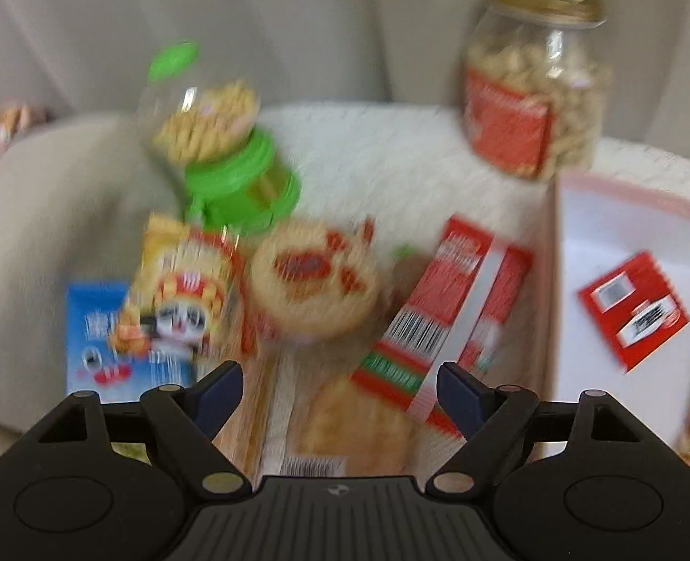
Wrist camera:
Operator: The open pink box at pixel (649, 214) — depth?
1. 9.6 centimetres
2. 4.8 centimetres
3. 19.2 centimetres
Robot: 3
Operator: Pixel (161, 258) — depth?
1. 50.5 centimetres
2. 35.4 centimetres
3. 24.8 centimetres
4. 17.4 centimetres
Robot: 3
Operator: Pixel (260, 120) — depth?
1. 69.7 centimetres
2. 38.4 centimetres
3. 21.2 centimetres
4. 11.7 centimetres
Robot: 2
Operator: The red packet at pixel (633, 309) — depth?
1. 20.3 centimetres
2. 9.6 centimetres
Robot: 1
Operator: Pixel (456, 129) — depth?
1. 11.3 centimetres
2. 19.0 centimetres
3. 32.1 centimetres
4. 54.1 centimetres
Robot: 3
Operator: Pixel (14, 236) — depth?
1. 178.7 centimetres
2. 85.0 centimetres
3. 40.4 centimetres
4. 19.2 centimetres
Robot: 4
